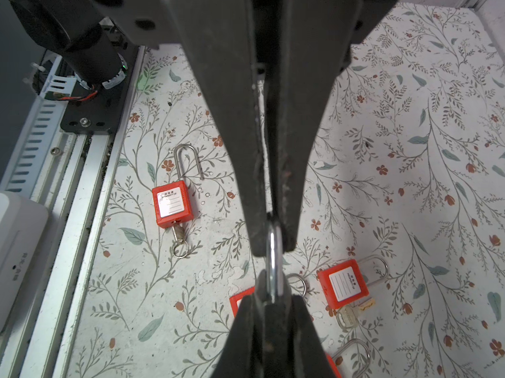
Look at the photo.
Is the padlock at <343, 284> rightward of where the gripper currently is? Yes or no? Yes.
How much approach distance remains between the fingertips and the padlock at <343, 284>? 115 millimeters.
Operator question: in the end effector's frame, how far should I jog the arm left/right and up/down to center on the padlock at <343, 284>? Right by 82 millimeters, down by 126 millimeters.
